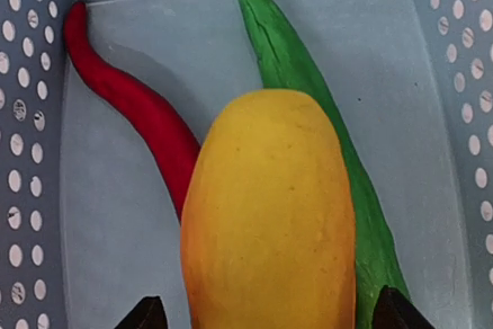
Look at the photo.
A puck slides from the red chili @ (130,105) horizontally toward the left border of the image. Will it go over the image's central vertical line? no
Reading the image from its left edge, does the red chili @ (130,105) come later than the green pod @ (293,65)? no
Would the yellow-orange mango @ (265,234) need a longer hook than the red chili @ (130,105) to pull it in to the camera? no
